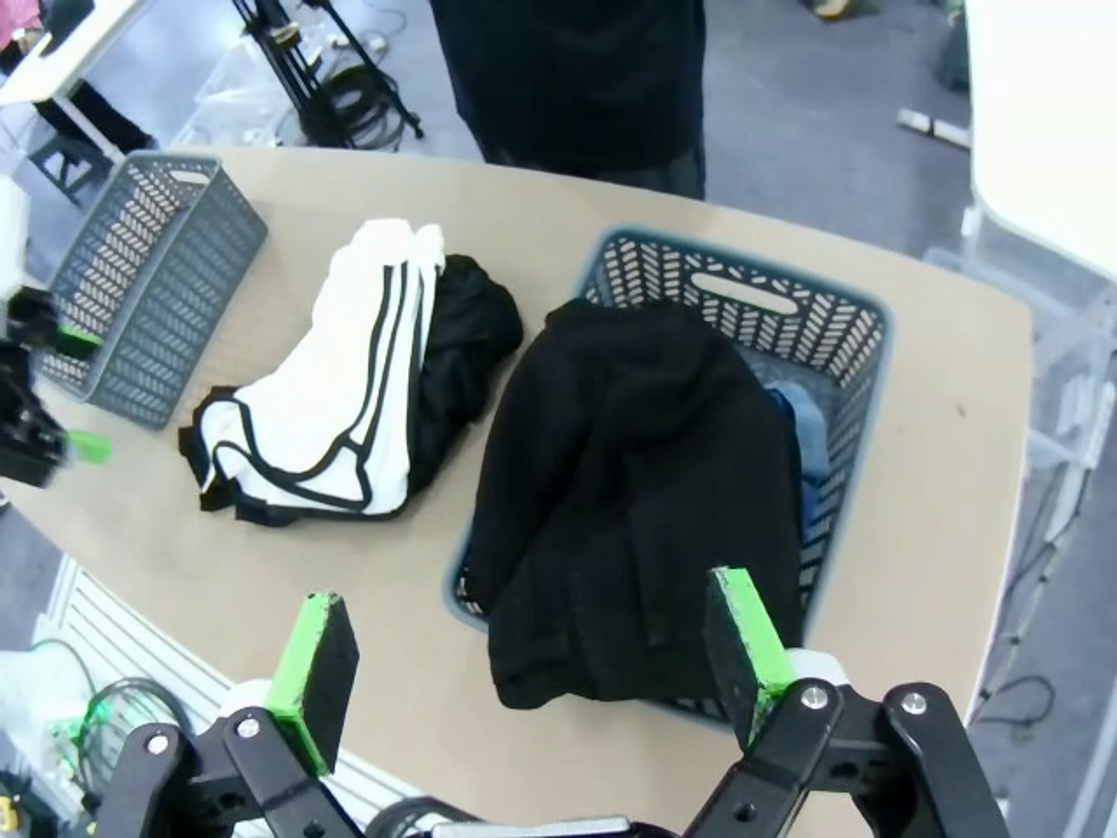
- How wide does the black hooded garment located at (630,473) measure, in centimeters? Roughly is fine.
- about 19 centimeters
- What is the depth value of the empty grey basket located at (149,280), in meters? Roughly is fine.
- about 0.54 meters
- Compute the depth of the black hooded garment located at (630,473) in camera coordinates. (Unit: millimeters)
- about 349 millimeters
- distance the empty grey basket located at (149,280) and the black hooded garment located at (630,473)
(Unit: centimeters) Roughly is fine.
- about 52 centimeters
